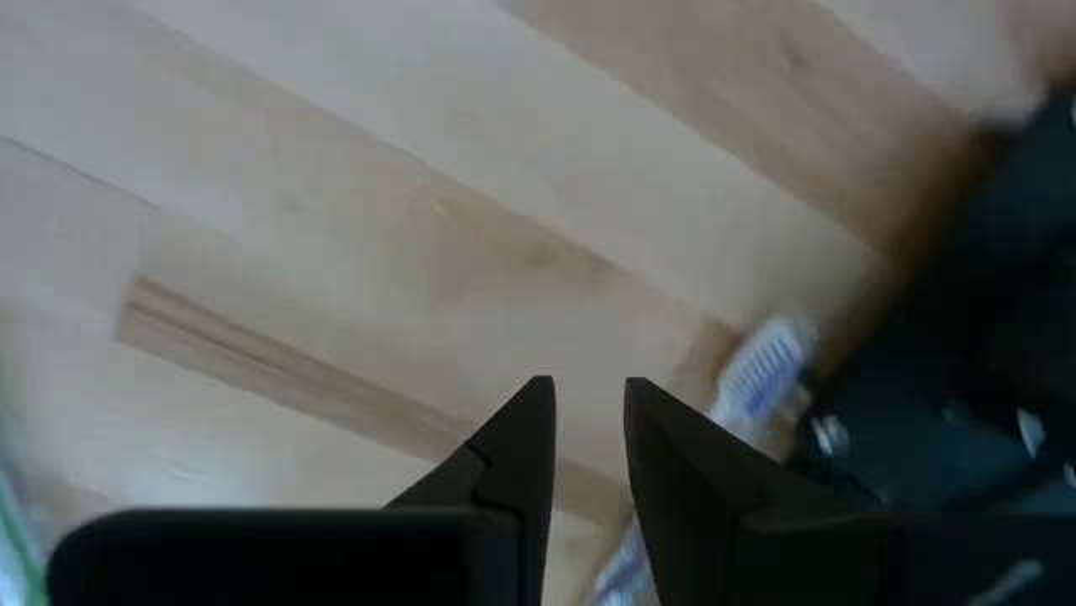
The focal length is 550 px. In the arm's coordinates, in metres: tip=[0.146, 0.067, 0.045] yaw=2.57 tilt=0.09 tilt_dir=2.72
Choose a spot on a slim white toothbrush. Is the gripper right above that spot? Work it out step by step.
Slim white toothbrush: at (760, 374)
Going straight down, the gripper lands at: (555, 302)
Gap right in the picture: about 0.067 m
Gap up in the picture: about -0.027 m
Picture right, in the arm's axes = (cos(yaw), sin(yaw)) = (cos(2.57), sin(2.57)) = (-0.841, 0.541)
Picture up, in the arm's axes = (-sin(yaw), cos(yaw)) = (-0.541, -0.841)
Move = gap right * picture right + gap up * picture up = 0.067 * (-0.841, 0.541) + (-0.027) * (-0.541, -0.841) = (-0.042, 0.059) m
Target = tip + move = (0.146, 0.067) + (-0.042, 0.059) = (0.104, 0.126) m
Length of the move = sqrt((-0.042)^2 + 0.059^2) = 0.072 m
Lined up (within 0.02 m)? 0.072 >= 0.02, so no
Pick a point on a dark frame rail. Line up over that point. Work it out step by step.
Dark frame rail: at (967, 287)
Going straight down, the gripper lands at: (555, 302)
Gap right in the picture: about 0.114 m
Gap up in the picture: about 0.008 m
Picture right, in the arm's axes = (cos(yaw), sin(yaw)) = (cos(2.57), sin(2.57)) = (-0.841, 0.541)
Picture up, in the arm's axes = (-sin(yaw), cos(yaw)) = (-0.541, -0.841)
Move = gap right * picture right + gap up * picture up = 0.114 * (-0.841, 0.541) + 0.008 * (-0.541, -0.841) = (-0.100, 0.055) m
Target = tip + move = (0.146, 0.067) + (-0.100, 0.055) = (0.046, 0.122) m
Length of the move = sqrt((-0.100)^2 + 0.055^2) = 0.114 m
Lined up to begin with (within 0.02 m)? 0.114 >= 0.02, so no
